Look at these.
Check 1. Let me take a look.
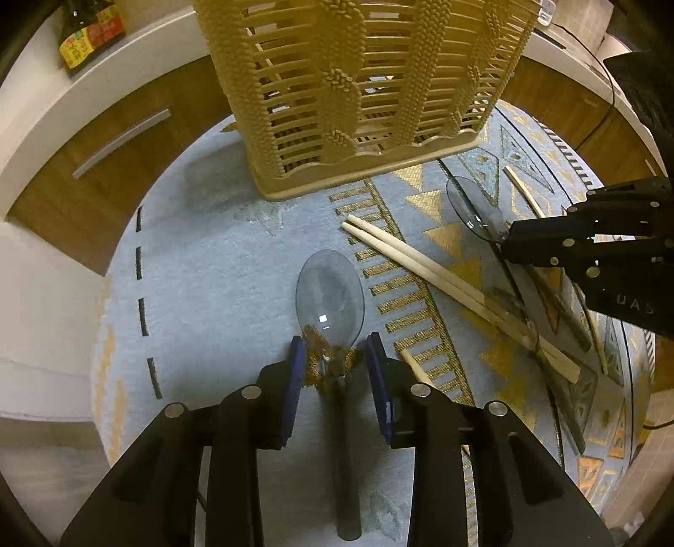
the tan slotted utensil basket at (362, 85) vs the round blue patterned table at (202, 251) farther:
The round blue patterned table.
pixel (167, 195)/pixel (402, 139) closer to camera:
Pixel (402, 139).
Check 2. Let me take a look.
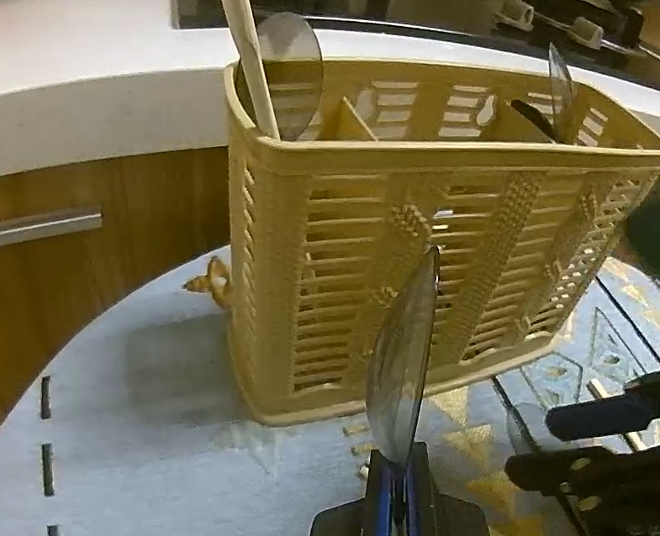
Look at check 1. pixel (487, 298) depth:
13.6cm.
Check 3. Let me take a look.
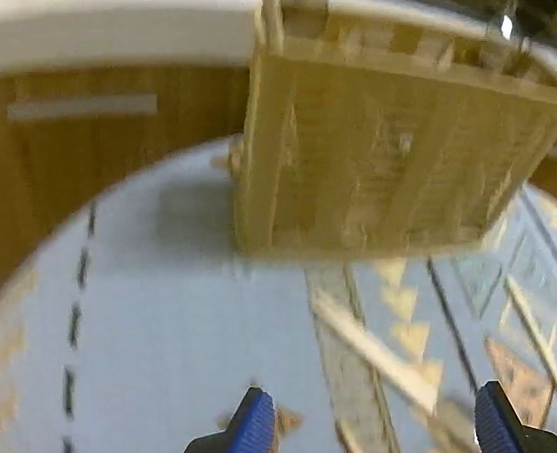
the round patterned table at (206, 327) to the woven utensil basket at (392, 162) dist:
13.9cm.
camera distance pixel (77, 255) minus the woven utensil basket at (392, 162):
4.1cm.
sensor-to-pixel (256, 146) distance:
22.4cm.
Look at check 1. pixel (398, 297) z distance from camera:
13.9cm.
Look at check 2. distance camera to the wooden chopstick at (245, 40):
11.7cm.
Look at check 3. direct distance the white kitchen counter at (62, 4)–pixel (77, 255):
19.1cm.
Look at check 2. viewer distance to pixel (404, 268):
18.6cm.
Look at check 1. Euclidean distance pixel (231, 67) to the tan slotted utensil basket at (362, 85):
5.9cm.
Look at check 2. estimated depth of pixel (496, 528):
20.3cm.
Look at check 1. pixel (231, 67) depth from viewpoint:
6.9cm.
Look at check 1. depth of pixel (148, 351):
12.9cm.
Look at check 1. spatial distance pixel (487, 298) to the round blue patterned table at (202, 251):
17.8cm.
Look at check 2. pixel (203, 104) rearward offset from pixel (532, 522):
6.8cm.
